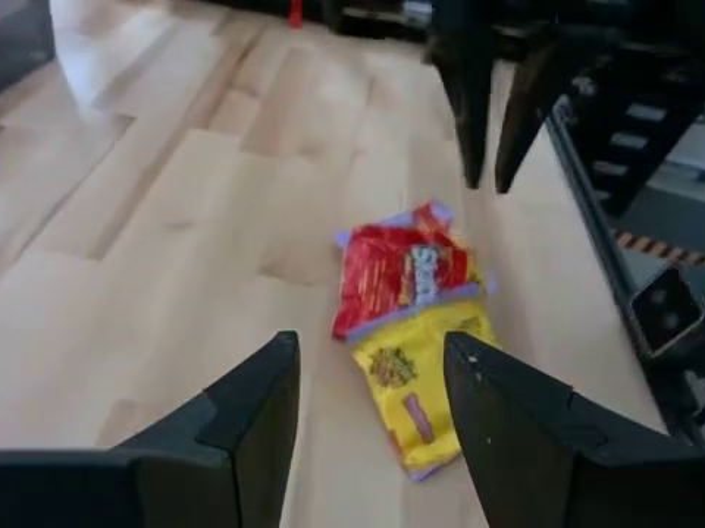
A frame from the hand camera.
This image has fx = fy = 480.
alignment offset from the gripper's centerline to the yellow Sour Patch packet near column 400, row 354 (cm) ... right: 2.4 / down: 6.5
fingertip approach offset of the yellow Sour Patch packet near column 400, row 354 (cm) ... 11.1
